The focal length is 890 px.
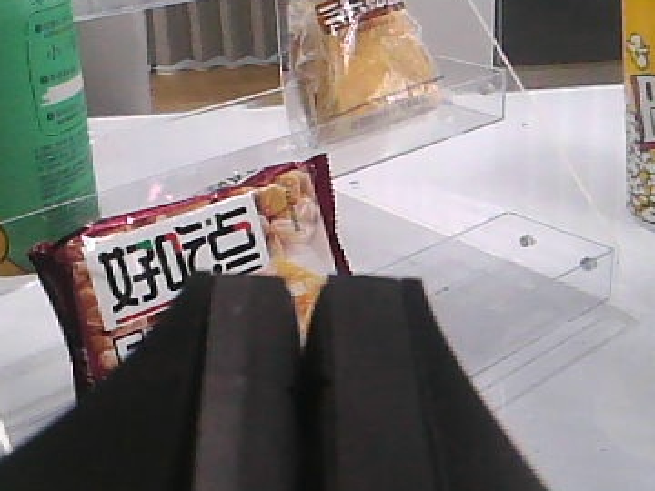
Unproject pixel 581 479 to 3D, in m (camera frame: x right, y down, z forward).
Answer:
(0.109, 0.099, 0.403)

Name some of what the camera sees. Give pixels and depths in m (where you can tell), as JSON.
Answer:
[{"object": "bread", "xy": [359, 59], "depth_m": 0.478}, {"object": "maroon cracker packet", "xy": [206, 259]}]

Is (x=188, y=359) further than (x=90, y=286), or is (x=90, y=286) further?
(x=90, y=286)

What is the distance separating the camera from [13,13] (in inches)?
13.35

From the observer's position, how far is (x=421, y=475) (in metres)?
0.079

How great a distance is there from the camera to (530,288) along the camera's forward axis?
1.825 feet

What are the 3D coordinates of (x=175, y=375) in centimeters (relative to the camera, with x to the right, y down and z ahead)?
(-1.5, 1.3, 9.3)

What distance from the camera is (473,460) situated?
0.273 ft

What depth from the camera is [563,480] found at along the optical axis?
0.402 m

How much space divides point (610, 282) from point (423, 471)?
502 mm

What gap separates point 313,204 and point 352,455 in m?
0.332

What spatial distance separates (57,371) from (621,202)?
0.411 metres

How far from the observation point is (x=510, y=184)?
0.708m

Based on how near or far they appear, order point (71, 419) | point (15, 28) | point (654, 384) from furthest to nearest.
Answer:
point (654, 384) > point (15, 28) > point (71, 419)

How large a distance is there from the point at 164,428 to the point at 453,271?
1.662 ft

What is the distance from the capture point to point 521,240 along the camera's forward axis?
1.998ft

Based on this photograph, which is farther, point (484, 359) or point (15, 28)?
point (484, 359)

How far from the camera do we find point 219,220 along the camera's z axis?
0.378 meters
